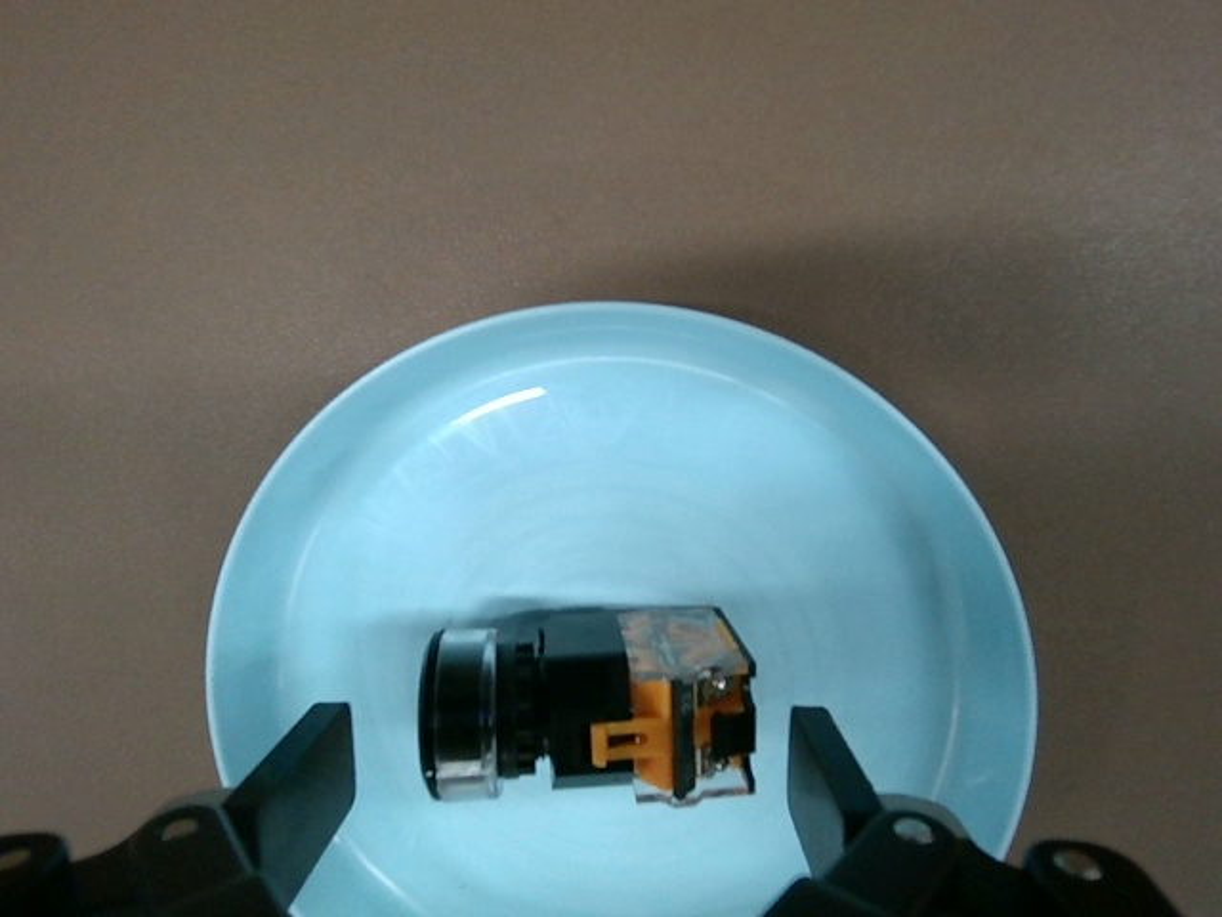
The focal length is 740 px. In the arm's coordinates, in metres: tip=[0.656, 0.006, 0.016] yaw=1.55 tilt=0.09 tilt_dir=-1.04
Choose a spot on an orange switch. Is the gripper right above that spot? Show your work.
Orange switch: at (594, 703)
Going straight down, the gripper lands at: (570, 746)
Offset right in the picture ≈ 0.008 m
Offset up in the picture ≈ 0.018 m
Picture right, in the arm's axes = (cos(yaw), sin(yaw)) = (cos(1.55), sin(1.55)) = (0.021, 1.000)
Picture up, in the arm's axes = (-sin(yaw), cos(yaw)) = (-1.000, 0.021)
Move = offset right × picture right + offset up × picture up = 0.008 × (0.021, 1.000) + 0.018 × (-1.000, 0.021) = (-0.018, 0.008) m
New position = tip + move = (0.656, 0.006) + (-0.018, 0.008) = (0.638, 0.014) m
Distance to move = √((-0.018)² + 0.008²) = 0.01970 m
Lined up (within 0.02 m)? 0.01970 < 0.02, so yes
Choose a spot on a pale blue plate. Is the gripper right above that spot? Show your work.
Pale blue plate: at (631, 440)
Going straight down, the gripper lands at: (570, 746)
Offset right in the picture ≈ 0.014 m
Offset up in the picture ≈ 0.067 m
Picture right, in the arm's axes = (cos(yaw), sin(yaw)) = (cos(1.55), sin(1.55)) = (0.021, 1.000)
Picture up, in the arm's axes = (-sin(yaw), cos(yaw)) = (-1.000, 0.021)
Move = offset right × picture right + offset up × picture up = 0.014 × (0.021, 1.000) + 0.067 × (-1.000, 0.021) = (-0.067, 0.015) m
New position = tip + move = (0.656, 0.006) + (-0.067, 0.015) = (0.589, 0.021) m
Distance to move = √((-0.067)² + 0.015²) = 0.069 m
Lined up (within 0.02 m)? 0.069 ≥ 0.02, so no
